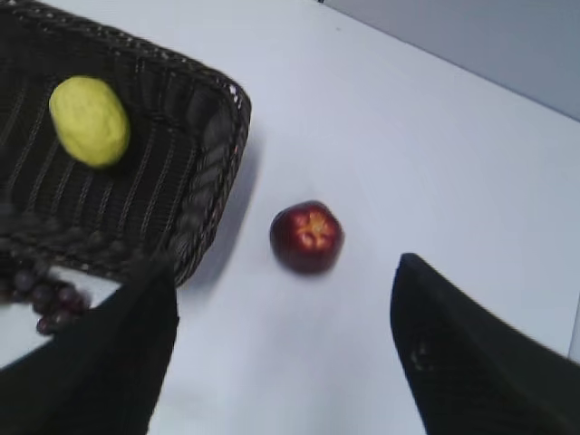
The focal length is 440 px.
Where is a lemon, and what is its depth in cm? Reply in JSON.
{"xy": [89, 117], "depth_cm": 37.1}
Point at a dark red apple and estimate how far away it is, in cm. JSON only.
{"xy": [306, 236], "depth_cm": 37.7}
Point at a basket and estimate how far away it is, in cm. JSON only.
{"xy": [95, 221], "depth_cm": 40.3}
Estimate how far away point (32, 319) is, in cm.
37.2
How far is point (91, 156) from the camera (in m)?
0.381
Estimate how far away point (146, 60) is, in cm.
36.3
